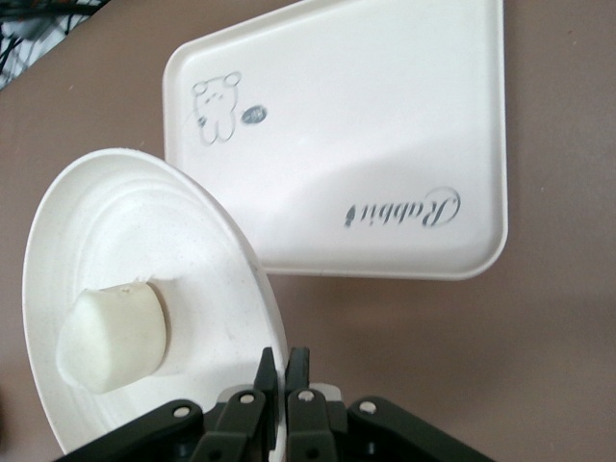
> If I'm looking through this camera, how far away is the tray @ (x=385, y=125)?
28.2 centimeters
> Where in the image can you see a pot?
I don't see any pot in this image.
> What's the depth of the bun in this frame?
18.6 centimeters
